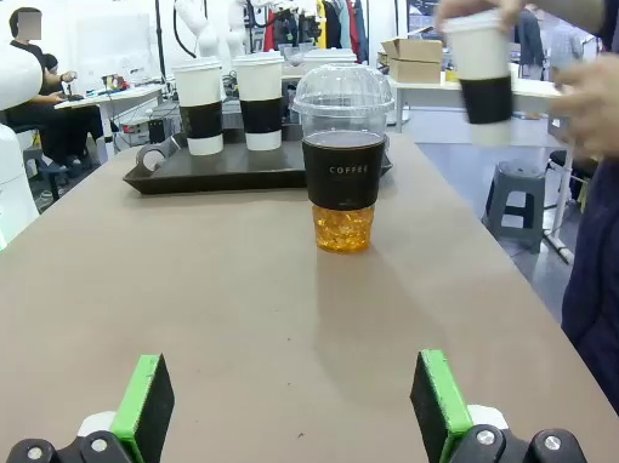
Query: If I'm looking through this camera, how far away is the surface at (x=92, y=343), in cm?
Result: Close to 31.1cm.
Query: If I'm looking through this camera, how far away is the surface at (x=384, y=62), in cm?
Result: Close to 201.8cm.
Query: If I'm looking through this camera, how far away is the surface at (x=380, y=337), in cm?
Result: Close to 31.6cm.
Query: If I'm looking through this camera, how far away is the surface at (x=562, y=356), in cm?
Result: Close to 27.9cm.
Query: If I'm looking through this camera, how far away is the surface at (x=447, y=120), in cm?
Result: Close to 443.0cm.
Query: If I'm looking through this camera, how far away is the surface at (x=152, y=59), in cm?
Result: Close to 245.4cm.
